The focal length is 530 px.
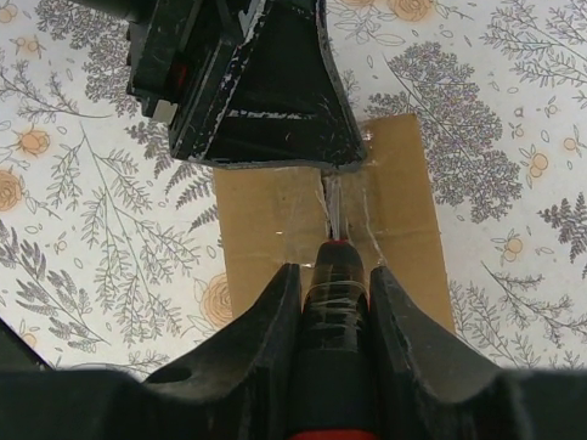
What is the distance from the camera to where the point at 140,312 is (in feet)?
1.183

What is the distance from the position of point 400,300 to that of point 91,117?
315 mm

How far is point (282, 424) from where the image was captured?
0.328 feet

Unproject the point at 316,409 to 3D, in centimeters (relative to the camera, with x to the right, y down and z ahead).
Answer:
(0.4, 3.5, 9.7)

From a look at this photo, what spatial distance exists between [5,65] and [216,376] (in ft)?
1.239

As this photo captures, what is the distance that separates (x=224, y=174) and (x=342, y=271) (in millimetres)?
123

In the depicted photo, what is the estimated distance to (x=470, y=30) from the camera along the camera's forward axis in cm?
35.2

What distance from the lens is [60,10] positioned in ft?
1.234

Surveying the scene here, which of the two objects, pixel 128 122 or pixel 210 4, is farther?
pixel 128 122

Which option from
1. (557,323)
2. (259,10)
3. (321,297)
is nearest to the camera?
(321,297)

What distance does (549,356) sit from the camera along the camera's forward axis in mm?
337

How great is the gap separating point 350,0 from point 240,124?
216 mm

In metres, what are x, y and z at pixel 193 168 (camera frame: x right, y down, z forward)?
(-0.066, -0.035, 0.363)

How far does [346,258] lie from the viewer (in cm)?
14.5

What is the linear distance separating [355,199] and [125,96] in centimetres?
21.2

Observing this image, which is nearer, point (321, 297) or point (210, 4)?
point (321, 297)

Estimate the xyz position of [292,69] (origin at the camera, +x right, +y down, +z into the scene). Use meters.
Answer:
(0.000, -0.053, 0.184)

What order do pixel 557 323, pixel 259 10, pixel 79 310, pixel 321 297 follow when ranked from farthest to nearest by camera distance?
pixel 79 310 → pixel 557 323 → pixel 259 10 → pixel 321 297

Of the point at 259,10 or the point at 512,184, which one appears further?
the point at 512,184

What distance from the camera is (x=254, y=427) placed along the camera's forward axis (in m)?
0.073

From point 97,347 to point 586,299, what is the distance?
0.328 metres

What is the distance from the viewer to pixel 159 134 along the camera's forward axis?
36.6cm

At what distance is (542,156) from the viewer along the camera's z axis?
34.4 cm
